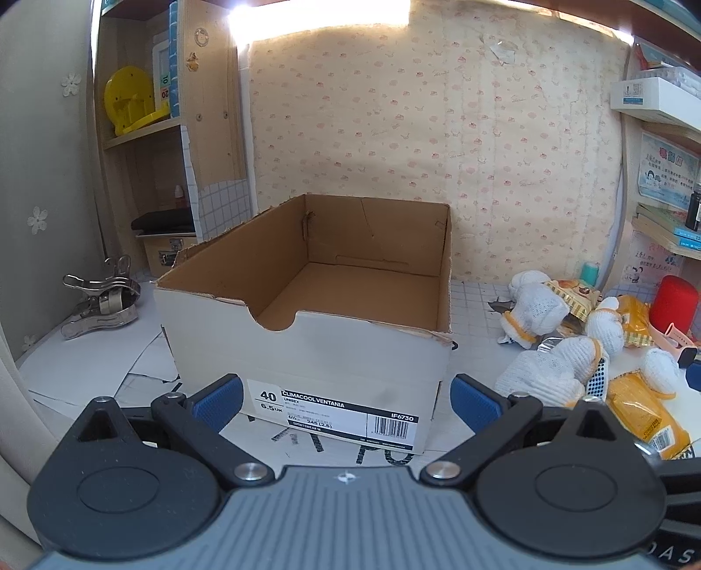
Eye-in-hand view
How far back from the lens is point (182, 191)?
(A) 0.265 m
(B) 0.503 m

(B)

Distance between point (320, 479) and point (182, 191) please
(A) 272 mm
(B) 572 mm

(B)

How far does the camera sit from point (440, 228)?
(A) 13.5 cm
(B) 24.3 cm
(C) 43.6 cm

(C)

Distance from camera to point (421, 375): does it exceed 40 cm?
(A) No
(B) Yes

(A)

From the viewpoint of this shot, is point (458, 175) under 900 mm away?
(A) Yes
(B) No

(A)

